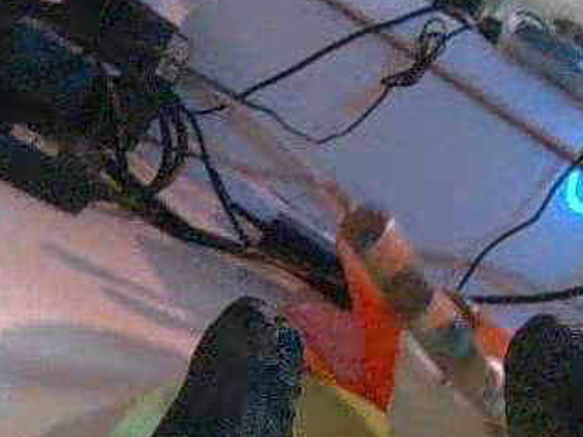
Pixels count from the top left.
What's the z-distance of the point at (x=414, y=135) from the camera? roughly 61.0 centimeters
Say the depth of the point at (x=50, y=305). roughly 27.2 centimeters
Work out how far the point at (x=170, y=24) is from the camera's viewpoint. roughly 58.1 centimeters
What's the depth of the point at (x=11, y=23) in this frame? roughly 37.2 centimeters
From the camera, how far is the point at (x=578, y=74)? roughly 53.5 centimeters
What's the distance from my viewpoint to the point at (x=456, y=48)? roughly 58.8 centimeters
